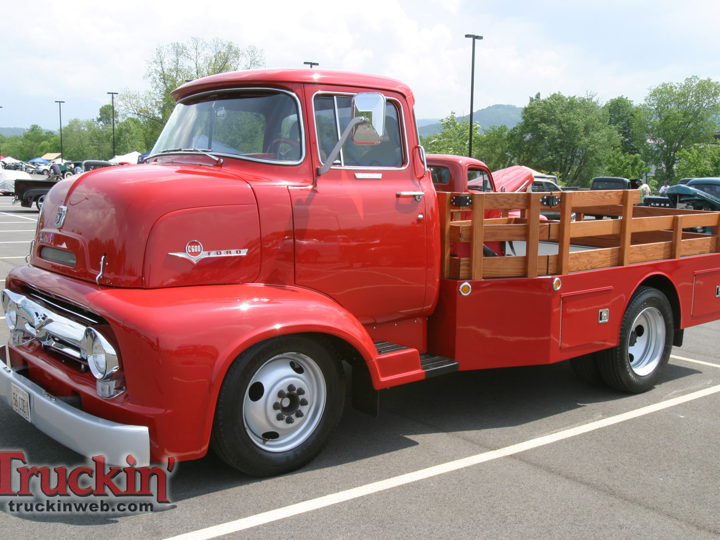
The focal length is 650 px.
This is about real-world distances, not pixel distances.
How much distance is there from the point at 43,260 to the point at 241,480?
1.83 metres

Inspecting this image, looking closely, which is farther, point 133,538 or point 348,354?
point 348,354

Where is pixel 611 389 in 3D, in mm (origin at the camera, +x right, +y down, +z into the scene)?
(2188, 1037, 5633)

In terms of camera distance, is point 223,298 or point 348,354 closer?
point 223,298

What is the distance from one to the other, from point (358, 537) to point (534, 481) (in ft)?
4.05

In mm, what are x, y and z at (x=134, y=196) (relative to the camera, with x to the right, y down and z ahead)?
(-1189, -388, 3402)

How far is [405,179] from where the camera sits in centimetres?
437

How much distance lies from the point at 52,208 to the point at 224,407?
1726 millimetres

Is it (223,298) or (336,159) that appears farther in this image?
(336,159)

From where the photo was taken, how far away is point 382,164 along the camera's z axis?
14.2 feet

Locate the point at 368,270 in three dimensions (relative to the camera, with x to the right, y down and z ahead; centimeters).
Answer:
(6, 0, 413)

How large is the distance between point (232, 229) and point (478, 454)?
212 centimetres

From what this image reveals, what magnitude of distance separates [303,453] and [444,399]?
182 cm

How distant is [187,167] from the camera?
3989mm

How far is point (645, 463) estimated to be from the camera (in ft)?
13.3

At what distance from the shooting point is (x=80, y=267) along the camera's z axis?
3605 mm

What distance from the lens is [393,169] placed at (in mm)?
4341

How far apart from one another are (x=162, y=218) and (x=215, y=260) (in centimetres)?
36

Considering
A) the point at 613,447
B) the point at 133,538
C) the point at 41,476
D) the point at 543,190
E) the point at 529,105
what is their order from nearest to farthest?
the point at 133,538, the point at 41,476, the point at 613,447, the point at 543,190, the point at 529,105

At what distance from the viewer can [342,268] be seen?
4.01 meters

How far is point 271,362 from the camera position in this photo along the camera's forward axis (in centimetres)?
364

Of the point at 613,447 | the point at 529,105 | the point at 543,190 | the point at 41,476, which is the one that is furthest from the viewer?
the point at 529,105

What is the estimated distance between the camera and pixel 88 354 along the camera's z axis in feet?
10.7
